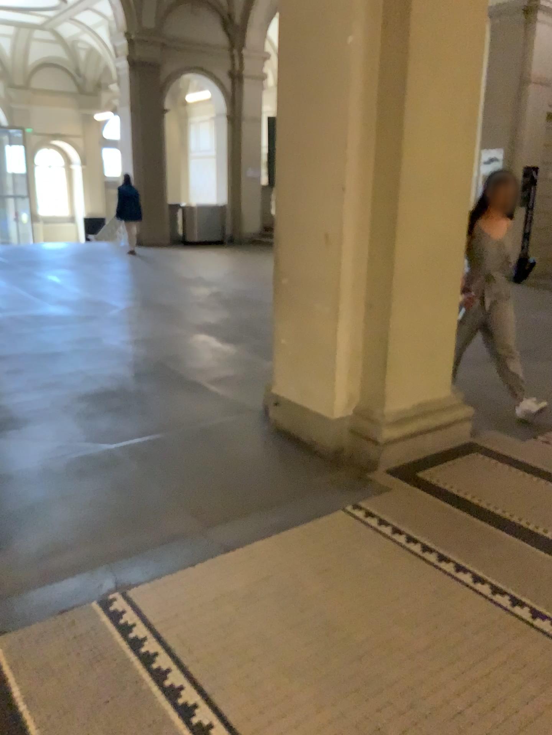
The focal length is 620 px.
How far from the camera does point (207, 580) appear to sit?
2236 millimetres

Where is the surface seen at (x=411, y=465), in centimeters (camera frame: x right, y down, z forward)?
(70, 52, 322)

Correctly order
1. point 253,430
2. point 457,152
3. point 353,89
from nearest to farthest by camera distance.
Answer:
1. point 353,89
2. point 457,152
3. point 253,430

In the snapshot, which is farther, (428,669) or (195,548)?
(195,548)

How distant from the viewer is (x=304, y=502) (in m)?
2.84

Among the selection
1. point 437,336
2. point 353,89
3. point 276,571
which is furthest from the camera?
point 437,336

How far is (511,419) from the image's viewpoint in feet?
12.7

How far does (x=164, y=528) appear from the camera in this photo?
259 cm

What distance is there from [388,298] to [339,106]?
0.96 meters

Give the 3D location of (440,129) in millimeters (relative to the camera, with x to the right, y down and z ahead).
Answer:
(786, -1142, 2984)

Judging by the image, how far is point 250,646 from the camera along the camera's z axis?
190 centimetres

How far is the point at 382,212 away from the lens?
10.0 feet

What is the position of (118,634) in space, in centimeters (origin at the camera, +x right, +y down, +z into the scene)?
(-50, 85, 194)

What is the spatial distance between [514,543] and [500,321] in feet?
5.96

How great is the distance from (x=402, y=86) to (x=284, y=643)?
246cm

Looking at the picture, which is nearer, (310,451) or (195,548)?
(195,548)

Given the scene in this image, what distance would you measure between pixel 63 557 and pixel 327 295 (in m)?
1.73

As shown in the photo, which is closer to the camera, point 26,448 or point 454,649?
point 454,649

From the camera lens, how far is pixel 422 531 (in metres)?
2.58

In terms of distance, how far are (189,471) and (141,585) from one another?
3.22ft

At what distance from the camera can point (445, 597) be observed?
2.16 metres

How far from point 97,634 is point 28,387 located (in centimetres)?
276

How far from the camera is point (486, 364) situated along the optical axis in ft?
15.7
